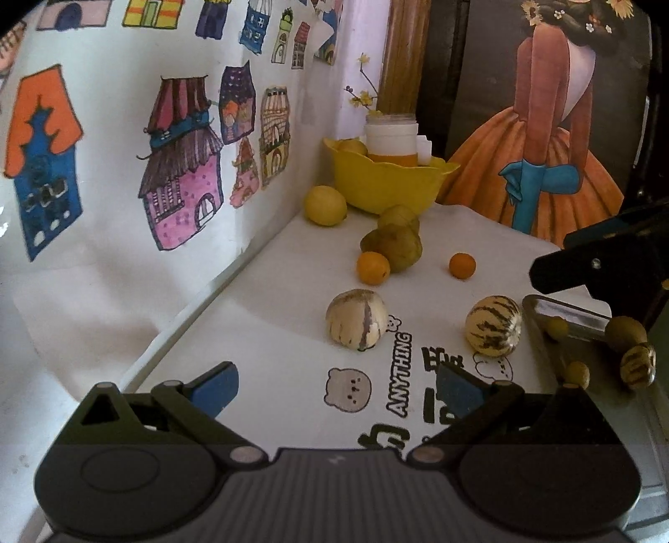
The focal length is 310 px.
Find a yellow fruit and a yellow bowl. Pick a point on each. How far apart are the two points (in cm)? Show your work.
Yellow fruit: pixel (326, 208), depth ≈ 40.0 cm
Yellow bowl: pixel (370, 185), depth ≈ 42.3 cm
Offset in the image plane ≈ 7.4 cm
Depth offset = 42.3 − 40.0 = 2.3 cm
Total distance = √(offset in the image plane² + depth offset²) = √(7.4² + 2.3²) = 7.7 cm
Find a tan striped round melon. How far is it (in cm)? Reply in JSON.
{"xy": [493, 321], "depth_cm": 22.5}
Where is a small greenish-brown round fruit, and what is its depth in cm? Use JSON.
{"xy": [577, 374], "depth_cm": 20.8}
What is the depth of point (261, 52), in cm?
20.4
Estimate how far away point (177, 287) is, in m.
0.192
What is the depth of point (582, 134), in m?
0.564
